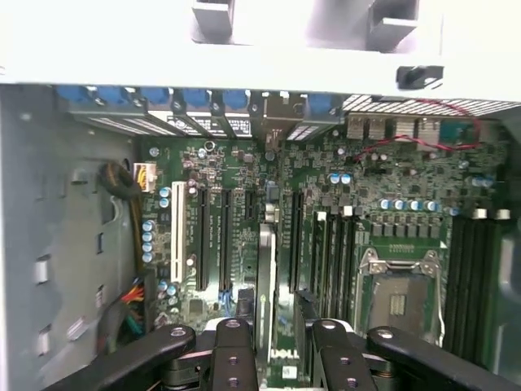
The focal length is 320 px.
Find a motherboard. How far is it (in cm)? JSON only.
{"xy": [344, 216], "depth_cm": 26.9}
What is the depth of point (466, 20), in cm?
29.0
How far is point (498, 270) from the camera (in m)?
0.287
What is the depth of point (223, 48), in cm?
12.5
